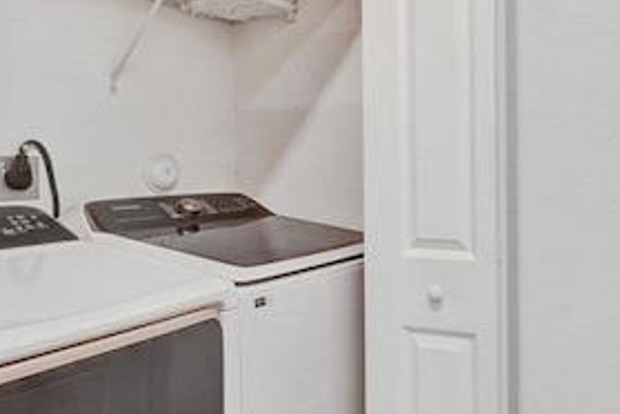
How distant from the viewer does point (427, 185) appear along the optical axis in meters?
1.41

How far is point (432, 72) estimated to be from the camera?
1.37m

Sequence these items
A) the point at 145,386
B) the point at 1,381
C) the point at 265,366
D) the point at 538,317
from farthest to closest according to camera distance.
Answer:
the point at 538,317 > the point at 265,366 > the point at 145,386 > the point at 1,381

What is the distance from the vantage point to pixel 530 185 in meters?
1.59

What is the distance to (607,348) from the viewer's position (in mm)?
1480

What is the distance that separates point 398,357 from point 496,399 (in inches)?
10.9

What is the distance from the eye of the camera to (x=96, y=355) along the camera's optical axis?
1033 millimetres

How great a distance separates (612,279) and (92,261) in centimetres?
133

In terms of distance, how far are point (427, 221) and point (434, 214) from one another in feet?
0.09

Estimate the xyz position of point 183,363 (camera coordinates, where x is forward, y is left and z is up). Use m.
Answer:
(1.17, 0.22, -0.30)

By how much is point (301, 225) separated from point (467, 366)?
751mm

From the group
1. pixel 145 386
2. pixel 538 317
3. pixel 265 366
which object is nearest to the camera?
pixel 145 386

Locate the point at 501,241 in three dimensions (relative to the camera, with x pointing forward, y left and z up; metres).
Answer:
(1.32, -0.49, -0.09)

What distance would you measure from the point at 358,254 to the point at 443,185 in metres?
0.38

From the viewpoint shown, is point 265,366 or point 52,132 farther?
point 52,132

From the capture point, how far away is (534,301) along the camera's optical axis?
1610 millimetres

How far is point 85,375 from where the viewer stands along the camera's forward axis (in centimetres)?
102

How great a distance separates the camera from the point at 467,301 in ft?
4.46

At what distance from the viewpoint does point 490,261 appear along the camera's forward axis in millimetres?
1320

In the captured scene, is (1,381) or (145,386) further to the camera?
(145,386)

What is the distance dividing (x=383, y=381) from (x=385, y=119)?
0.70 metres

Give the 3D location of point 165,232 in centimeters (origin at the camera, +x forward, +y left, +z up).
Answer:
(166, 37, -6)

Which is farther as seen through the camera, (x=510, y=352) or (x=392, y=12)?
(x=510, y=352)
